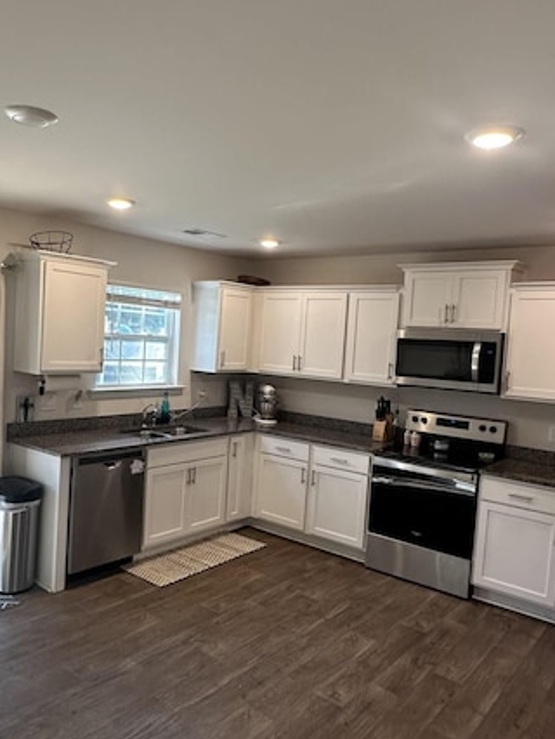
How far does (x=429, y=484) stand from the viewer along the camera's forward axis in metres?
4.36

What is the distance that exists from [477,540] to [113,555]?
8.23ft

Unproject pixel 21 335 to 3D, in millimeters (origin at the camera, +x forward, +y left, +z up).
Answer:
(4011, 1796, 232)

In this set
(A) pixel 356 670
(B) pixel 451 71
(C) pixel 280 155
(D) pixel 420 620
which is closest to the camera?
(B) pixel 451 71

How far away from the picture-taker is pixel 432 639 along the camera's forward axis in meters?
3.62

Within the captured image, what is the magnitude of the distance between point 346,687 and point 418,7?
2.92 m

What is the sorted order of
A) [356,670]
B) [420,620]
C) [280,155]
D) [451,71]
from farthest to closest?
[420,620] > [356,670] > [280,155] > [451,71]

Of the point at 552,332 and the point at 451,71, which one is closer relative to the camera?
the point at 451,71

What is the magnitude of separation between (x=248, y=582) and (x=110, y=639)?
3.95 ft

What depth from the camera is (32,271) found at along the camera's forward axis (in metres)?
3.93

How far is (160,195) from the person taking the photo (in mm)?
3343

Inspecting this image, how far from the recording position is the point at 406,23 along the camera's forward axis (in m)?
1.50

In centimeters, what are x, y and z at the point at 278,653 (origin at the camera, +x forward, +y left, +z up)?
(331, 1, -157)

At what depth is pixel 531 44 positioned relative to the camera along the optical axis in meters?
1.60

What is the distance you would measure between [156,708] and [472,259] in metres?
3.96

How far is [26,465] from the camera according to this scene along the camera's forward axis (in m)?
4.01

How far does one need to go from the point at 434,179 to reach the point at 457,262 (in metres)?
1.82

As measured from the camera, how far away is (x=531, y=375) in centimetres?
428

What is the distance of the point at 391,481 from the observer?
4512 millimetres

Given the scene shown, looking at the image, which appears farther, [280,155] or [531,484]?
[531,484]

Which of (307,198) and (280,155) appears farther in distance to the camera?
(307,198)

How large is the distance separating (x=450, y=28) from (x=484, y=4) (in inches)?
4.7

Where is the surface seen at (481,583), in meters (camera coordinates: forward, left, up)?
(4.18, -1.35, -1.45)
